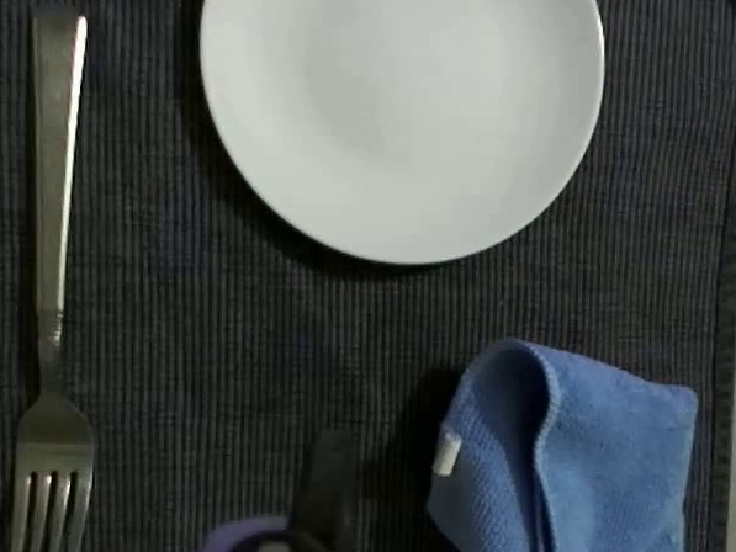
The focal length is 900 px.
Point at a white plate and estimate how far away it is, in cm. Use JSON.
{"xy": [404, 33], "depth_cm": 31.3}
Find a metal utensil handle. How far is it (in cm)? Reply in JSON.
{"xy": [59, 25], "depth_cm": 29.6}
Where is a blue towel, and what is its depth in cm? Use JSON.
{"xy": [564, 456], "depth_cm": 29.9}
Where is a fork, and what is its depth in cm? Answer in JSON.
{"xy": [53, 462], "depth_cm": 30.8}
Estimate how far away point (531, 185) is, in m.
0.323
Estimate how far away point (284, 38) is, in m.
0.306
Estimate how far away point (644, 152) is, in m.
0.336
